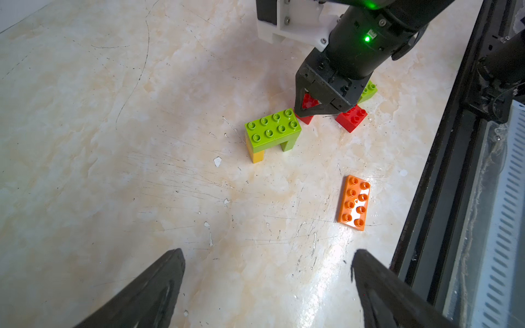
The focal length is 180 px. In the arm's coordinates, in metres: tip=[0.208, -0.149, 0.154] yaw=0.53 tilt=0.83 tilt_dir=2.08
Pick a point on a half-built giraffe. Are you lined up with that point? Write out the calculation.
Half-built giraffe: pixel (273, 127)
Going straight down, the gripper lands at: (261, 243)
Error right in the image ≈ 0.013 m
Error up in the image ≈ 0.122 m
Image right, in the arm's axes = (cos(yaw), sin(yaw)) = (cos(0.53), sin(0.53)) = (0.863, 0.506)
Image up, in the arm's axes = (-sin(yaw), cos(yaw)) = (-0.506, 0.863)
Move = error right × image right + error up × image up = 0.013 × (0.863, 0.506) + 0.122 × (-0.506, 0.863) = (-0.051, 0.112) m
Target = tip + move = (0.208, -0.149) + (-0.051, 0.112) = (0.157, -0.037) m
Distance to move = √((-0.051)² + 0.112²) = 0.123 m
Lined up (within 0.02 m)? 0.123 ≥ 0.02, so no
